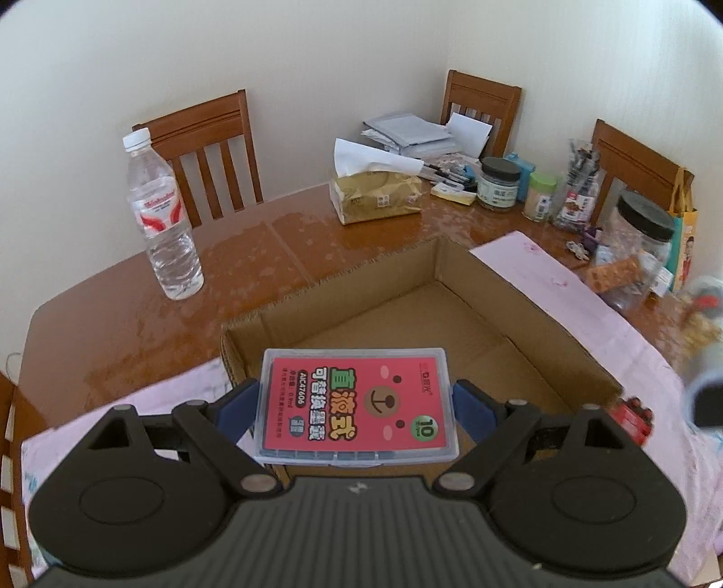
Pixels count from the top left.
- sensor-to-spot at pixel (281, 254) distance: 45.6 centimeters
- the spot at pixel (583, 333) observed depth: 33.5 centimeters
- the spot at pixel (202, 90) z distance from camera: 83.9 centimeters
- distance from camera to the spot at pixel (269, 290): 40.7 centimeters
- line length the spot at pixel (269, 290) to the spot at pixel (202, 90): 88.6 centimeters
